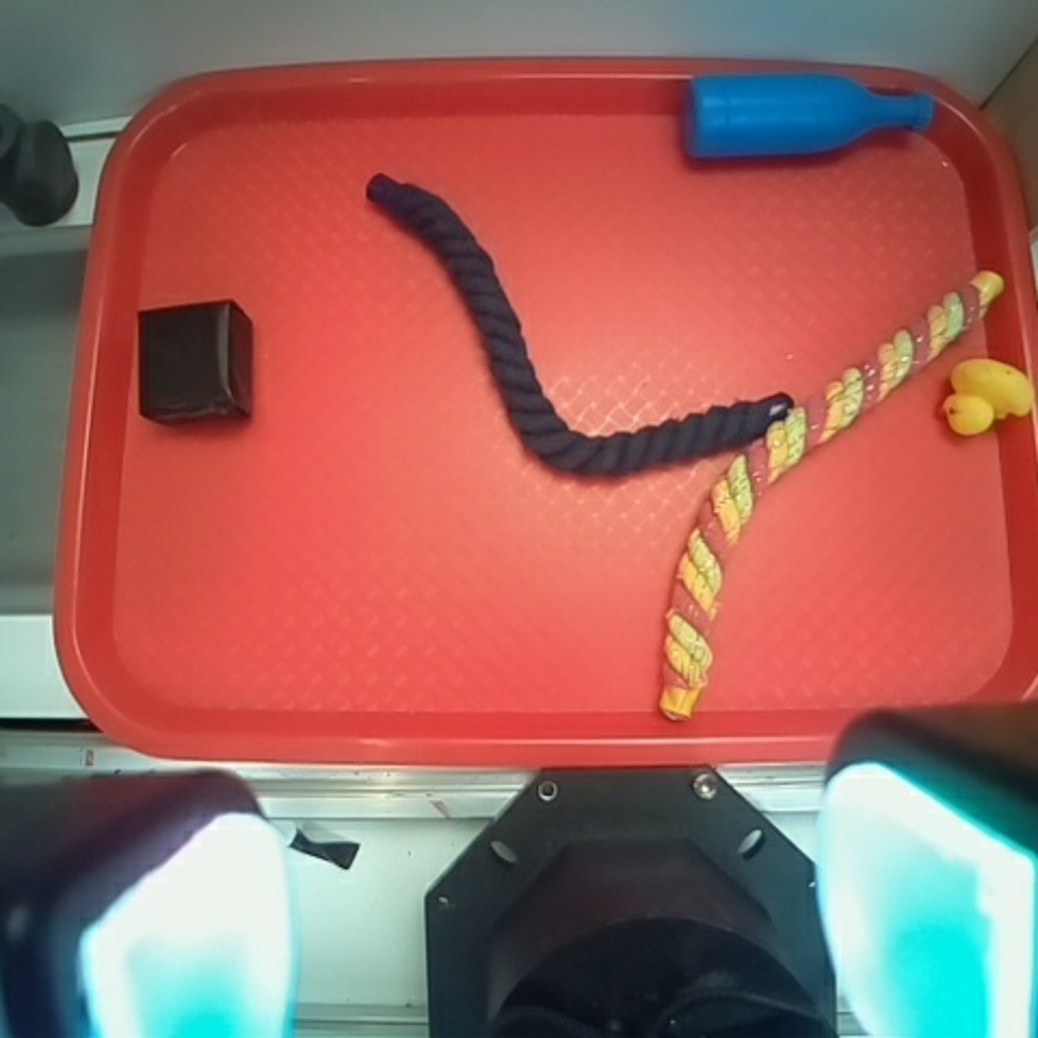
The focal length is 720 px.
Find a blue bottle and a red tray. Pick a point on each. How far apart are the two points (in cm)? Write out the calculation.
Blue bottle: pixel (792, 113), depth ≈ 29.2 cm
Red tray: pixel (342, 606), depth ≈ 28.9 cm
Offset in the image plane ≈ 27.8 cm
Depth offset = 29.2 - 28.9 = 0.3 cm
Straight-line distance = √(offset in the image plane² + depth offset²) = √(27.8² + 0.3²) = 27.8 cm
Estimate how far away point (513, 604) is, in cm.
29.0
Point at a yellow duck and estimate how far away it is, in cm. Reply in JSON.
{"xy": [982, 398], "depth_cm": 28.5}
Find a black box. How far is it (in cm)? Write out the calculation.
Location: (195, 360)
Edges: (195, 305), (195, 420)
Apparent span = 420 - 305 = 115 px
Real span ≈ 4.6 cm
Distance from the camera = focal length · real span / apparent span = 720 · 4.6 / 115 = 28.8 cm
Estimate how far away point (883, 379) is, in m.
0.296
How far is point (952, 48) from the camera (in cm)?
29.1
